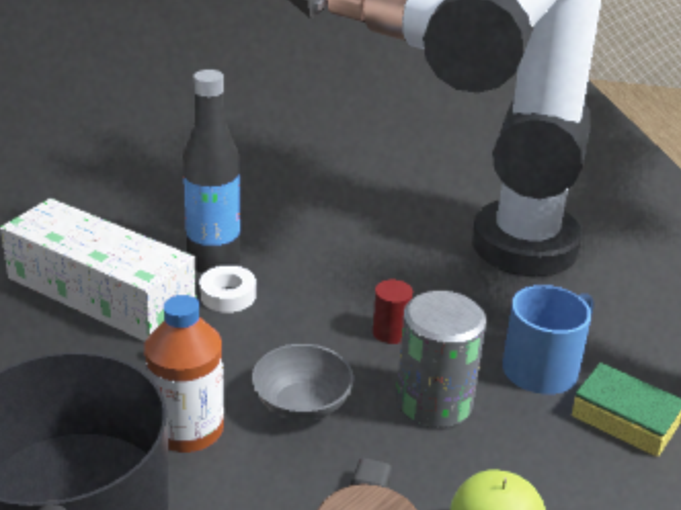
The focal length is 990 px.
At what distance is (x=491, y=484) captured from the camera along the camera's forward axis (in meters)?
0.788

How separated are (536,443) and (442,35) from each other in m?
0.392

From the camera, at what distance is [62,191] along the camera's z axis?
1258 millimetres

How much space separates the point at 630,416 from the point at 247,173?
615 millimetres

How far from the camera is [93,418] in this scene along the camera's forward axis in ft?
2.933

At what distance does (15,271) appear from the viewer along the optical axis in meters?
1.085

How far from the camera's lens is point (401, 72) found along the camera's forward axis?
1.613 m

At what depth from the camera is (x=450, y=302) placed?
3.005 ft

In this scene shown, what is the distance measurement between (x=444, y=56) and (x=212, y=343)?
0.352 metres

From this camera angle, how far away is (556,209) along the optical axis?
113.3 centimetres

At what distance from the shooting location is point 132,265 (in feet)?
3.325

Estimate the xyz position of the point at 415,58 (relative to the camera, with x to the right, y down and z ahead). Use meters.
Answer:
(0.126, -0.333, 1.665)

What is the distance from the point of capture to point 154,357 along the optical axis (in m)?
0.848

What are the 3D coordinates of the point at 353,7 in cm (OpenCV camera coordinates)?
(1.4, -25.9, 102.5)

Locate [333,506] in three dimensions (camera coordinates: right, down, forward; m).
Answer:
(-0.005, 0.165, 0.661)
